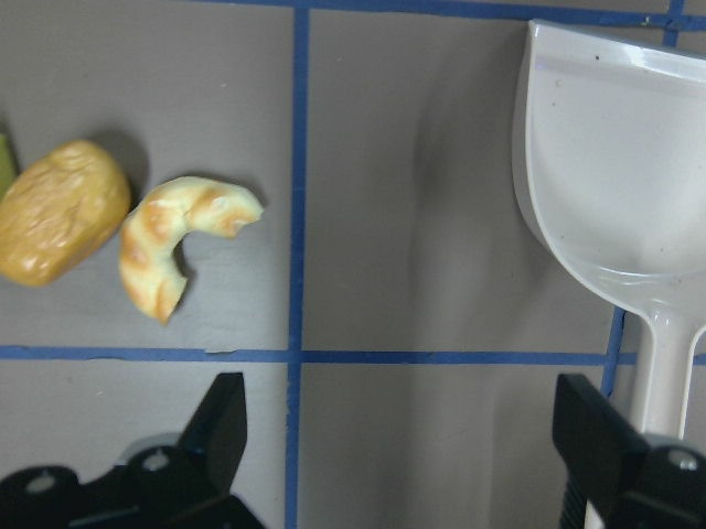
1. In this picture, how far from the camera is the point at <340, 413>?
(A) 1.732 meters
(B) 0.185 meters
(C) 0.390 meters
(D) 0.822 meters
(C)
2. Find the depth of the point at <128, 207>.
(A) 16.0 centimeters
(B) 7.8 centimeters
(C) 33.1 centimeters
(C)
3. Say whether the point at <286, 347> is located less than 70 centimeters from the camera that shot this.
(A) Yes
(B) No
(A)
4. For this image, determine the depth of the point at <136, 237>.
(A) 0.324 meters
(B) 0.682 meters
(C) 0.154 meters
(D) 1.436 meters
(A)
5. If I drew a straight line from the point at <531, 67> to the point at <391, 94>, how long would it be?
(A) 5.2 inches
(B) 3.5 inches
(B)
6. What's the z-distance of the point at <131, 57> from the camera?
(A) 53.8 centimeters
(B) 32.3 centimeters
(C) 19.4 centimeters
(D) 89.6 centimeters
(B)
